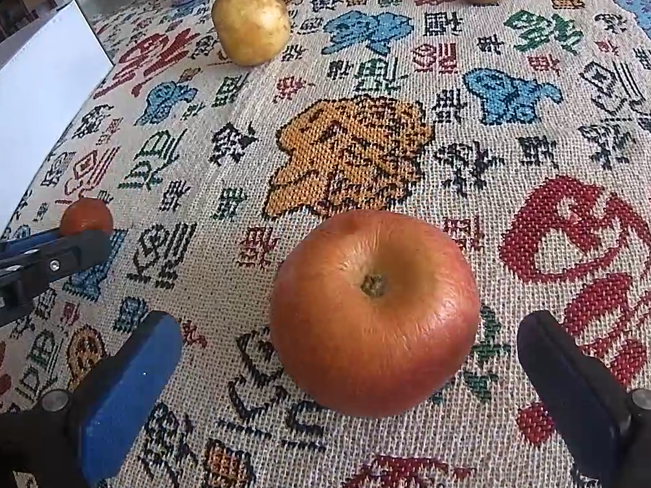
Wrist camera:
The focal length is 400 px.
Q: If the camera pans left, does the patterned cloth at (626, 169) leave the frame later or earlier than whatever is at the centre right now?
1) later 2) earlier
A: 2)
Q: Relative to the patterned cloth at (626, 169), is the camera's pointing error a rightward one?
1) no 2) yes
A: 1)
